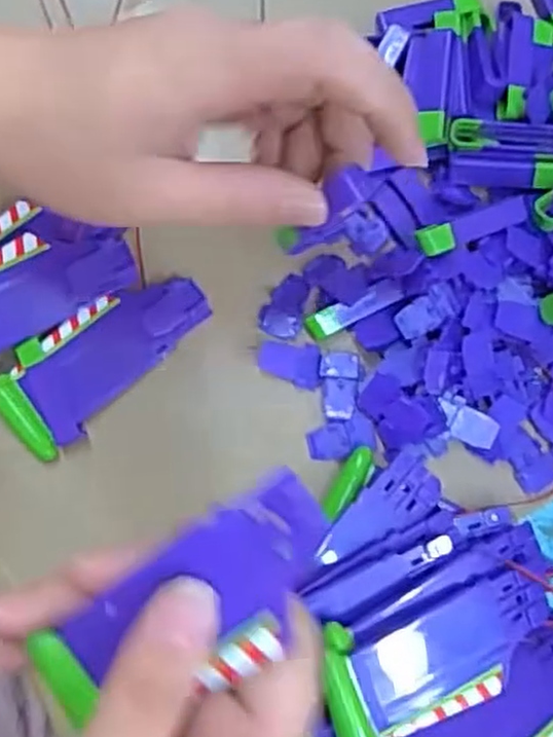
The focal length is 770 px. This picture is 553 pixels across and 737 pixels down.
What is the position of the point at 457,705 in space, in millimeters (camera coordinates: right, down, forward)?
(62, 116, 267)

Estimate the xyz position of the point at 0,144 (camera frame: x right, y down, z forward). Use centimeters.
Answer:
(-8.2, -6.7, 23.2)

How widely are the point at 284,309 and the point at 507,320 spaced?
89 mm

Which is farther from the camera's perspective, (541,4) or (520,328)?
(541,4)

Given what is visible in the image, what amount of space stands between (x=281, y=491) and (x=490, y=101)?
7.78 inches

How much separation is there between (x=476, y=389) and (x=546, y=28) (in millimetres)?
155

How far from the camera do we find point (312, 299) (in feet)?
1.027

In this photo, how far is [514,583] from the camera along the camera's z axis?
0.280 meters

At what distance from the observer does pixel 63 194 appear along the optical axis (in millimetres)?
238

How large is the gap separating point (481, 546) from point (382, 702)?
0.065 m

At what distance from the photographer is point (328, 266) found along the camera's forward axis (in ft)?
1.042

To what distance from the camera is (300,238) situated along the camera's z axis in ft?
1.038

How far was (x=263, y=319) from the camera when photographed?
318mm

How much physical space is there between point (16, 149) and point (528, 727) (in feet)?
0.836

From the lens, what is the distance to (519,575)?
282 mm

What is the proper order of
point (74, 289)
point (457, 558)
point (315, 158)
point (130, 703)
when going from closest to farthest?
point (130, 703), point (315, 158), point (457, 558), point (74, 289)

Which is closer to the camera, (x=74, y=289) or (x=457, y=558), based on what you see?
(x=457, y=558)

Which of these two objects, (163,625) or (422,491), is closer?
(163,625)

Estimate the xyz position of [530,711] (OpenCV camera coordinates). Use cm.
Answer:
(9.0, 12.1, 27.3)

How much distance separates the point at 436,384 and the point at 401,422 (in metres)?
0.020

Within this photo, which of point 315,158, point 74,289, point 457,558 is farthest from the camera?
point 74,289

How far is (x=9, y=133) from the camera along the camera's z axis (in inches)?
8.99

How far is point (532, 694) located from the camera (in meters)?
0.276
